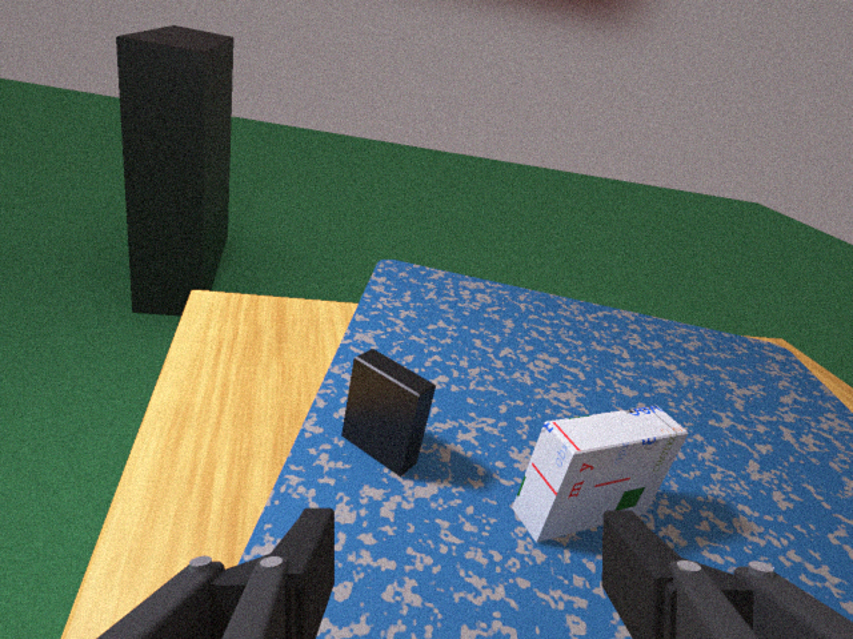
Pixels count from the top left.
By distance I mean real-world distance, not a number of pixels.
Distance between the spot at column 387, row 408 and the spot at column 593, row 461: 0.096 m
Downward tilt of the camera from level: 27°
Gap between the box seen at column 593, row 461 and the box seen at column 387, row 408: 0.052 m
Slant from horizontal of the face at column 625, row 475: 90°
